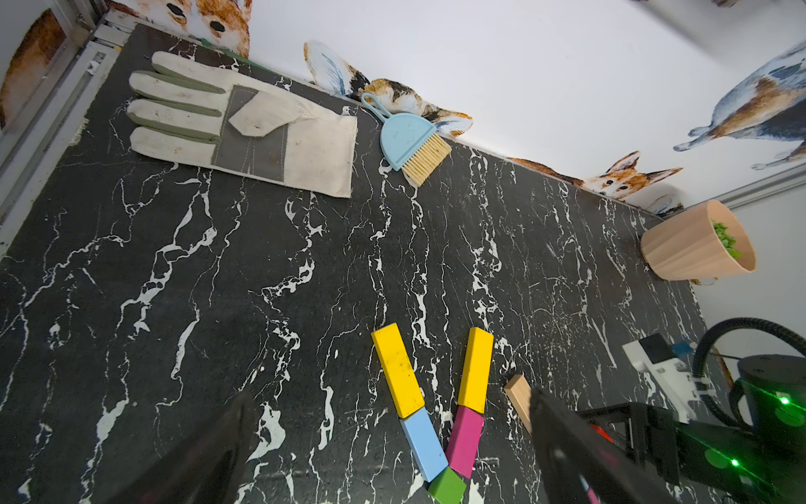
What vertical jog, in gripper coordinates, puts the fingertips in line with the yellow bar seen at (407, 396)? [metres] Down by 0.186 metres.
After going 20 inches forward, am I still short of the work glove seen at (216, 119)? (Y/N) N.
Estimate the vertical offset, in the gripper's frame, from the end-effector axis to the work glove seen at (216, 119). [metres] Up by 0.062 metres.
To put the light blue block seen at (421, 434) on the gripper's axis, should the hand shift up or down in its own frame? Down.
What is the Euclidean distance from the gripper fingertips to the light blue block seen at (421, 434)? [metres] Around 0.245 metres.
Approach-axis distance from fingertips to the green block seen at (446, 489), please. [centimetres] Around 8.9 centimetres.
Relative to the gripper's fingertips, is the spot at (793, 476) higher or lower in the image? Lower.
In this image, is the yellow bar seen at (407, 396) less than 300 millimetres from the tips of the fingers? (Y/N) Y.
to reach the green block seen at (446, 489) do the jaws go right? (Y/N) Y.
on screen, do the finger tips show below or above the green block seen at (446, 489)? Above.
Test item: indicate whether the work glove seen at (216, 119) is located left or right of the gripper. Left.
